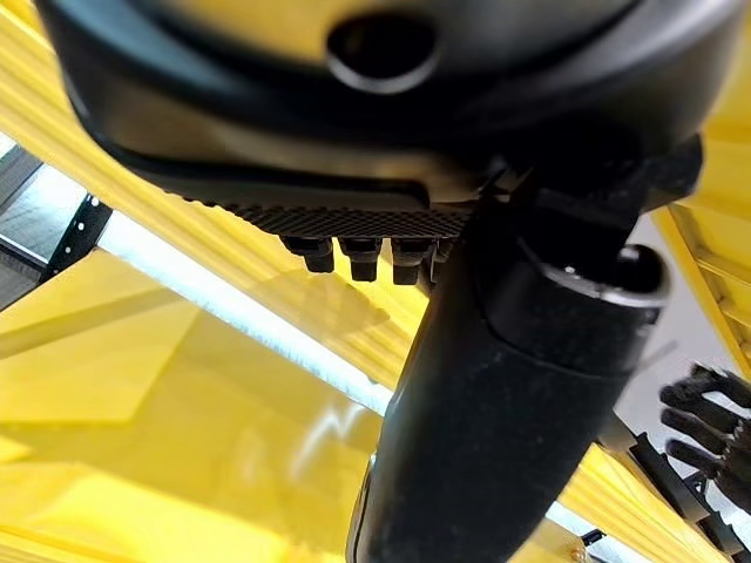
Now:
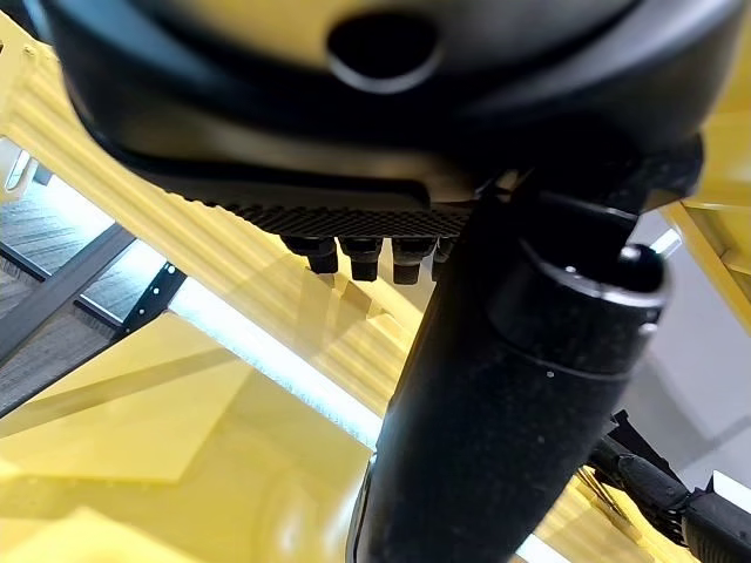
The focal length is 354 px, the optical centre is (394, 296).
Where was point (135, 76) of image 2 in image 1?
on the gripper
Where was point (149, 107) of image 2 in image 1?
on the gripper
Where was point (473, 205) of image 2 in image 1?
on the gripper
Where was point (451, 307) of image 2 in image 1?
on the gripper
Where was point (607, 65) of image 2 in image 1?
on the gripper
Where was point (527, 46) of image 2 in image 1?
on the gripper
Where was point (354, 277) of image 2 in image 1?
on the gripper
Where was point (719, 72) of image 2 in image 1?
on the gripper
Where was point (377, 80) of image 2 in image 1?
on the gripper
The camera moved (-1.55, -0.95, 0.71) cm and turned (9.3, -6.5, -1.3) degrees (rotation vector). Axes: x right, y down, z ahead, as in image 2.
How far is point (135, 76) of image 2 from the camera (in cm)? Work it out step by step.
Match in image 1: it moves with the camera, so can't triangulate
Depth ~ 4.3 cm
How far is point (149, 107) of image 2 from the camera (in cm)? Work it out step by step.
Match in image 1: it moves with the camera, so can't triangulate
Depth ~ 4.6 cm
